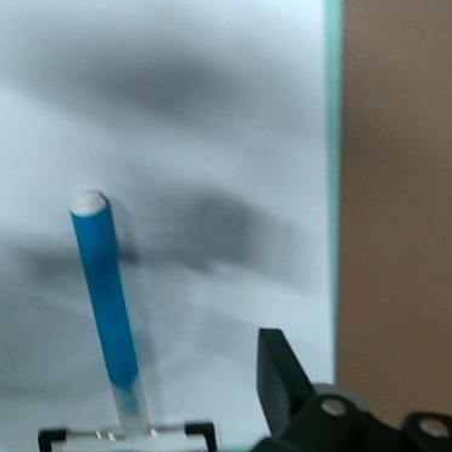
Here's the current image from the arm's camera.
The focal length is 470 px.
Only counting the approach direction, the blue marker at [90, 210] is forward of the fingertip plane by 4.2 cm.
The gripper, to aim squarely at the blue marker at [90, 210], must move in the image up.
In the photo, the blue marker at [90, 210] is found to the left of the gripper.
